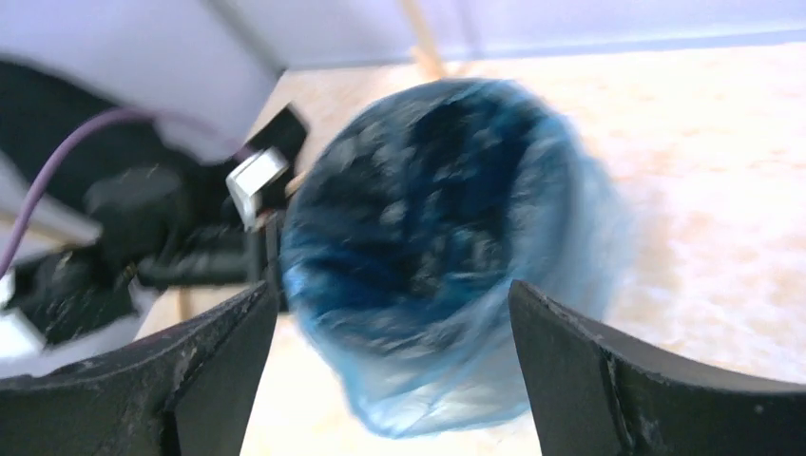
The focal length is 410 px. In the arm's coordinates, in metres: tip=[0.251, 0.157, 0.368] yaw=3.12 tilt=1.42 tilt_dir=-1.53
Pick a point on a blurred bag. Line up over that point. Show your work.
Blurred bag: at (446, 380)
Spot straight below the gripper: (467, 351)
Error right in the picture ≈ -0.019 m
Error up in the picture ≈ -0.010 m
Picture right, in the arm's axes = (cos(yaw), sin(yaw)) = (cos(3.12), sin(3.12)) = (-1.000, 0.022)
Picture up, in the arm's axes = (-sin(yaw), cos(yaw)) = (-0.022, -1.000)
Move = error right × picture right + error up × picture up = -0.019 × (-1.000, 0.022) + (-0.010) × (-0.022, -1.000) = (0.019, 0.010) m
Goal = tip + move = (0.251, 0.157) + (0.019, 0.010) = (0.270, 0.167) m
Length of the move = √(0.019² + 0.010²) = 0.021 m
Lined up before moving (within 0.02 m)? 0.021 ≥ 0.02, so no
